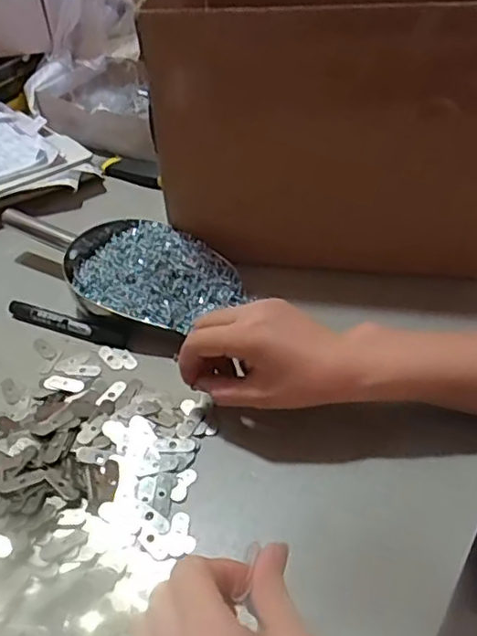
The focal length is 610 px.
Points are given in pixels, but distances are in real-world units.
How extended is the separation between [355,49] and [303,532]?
0.352 meters

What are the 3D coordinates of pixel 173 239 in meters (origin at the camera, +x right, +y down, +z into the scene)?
(-0.065, -0.076, 0.599)

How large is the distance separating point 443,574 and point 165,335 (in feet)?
0.924

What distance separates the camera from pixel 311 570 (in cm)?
39.2

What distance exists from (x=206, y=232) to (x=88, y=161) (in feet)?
0.783

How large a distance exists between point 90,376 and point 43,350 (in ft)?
0.209

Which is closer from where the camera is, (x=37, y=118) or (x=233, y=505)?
(x=233, y=505)

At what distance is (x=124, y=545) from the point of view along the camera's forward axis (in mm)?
401

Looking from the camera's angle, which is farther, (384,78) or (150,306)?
(150,306)

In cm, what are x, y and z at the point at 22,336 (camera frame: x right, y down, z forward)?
(-20.7, 1.8, 57.7)

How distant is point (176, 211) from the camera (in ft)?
1.975

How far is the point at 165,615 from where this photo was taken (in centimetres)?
29.2

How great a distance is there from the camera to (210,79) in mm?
502

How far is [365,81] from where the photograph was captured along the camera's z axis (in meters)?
0.484

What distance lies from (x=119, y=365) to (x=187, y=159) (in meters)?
0.199

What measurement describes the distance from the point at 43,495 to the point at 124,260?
244mm

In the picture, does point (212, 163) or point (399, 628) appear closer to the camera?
point (399, 628)

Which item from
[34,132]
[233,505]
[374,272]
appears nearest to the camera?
[233,505]

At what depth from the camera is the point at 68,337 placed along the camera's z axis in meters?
0.566

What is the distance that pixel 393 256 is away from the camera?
598mm

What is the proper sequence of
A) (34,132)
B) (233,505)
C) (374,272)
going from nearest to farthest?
(233,505) < (374,272) < (34,132)

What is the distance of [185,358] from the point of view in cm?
46.6

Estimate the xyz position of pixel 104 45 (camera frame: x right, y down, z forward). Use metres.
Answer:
(-0.225, -0.457, 1.020)
